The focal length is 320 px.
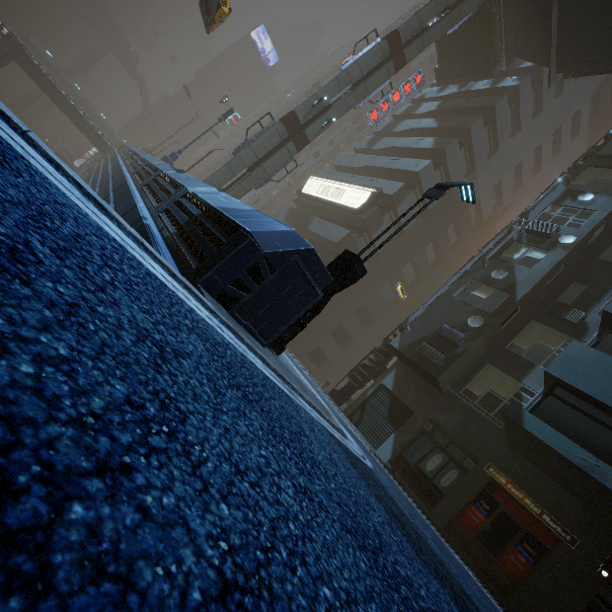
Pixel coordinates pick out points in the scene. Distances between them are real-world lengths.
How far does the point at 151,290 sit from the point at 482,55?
36.7 metres

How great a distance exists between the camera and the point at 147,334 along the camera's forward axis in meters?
1.62

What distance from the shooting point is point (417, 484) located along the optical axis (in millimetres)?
12872

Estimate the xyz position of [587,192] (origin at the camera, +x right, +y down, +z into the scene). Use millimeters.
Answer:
(14029, -5620, 15672)

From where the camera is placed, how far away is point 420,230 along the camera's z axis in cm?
2834

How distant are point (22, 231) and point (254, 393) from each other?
1.85m

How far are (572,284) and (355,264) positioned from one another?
13510mm

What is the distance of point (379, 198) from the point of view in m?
25.6

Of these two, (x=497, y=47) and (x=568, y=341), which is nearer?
(x=568, y=341)

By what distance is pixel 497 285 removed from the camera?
48.6 feet

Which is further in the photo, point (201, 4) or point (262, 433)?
point (201, 4)

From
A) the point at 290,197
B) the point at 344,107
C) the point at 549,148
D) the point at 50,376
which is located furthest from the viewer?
the point at 290,197

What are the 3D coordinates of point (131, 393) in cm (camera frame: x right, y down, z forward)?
(-60, 30, 108)

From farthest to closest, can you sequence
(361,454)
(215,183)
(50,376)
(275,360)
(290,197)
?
(290,197)
(215,183)
(361,454)
(275,360)
(50,376)

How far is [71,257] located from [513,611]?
1417cm

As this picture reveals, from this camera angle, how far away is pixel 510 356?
13951mm

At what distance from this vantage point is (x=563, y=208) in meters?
16.0

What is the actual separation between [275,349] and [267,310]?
154 centimetres

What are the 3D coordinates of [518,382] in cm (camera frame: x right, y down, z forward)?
(897, 323, 1320)

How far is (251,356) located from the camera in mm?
4081

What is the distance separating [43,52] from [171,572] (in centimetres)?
9075

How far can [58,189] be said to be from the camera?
7.52 feet

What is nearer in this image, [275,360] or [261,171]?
[275,360]
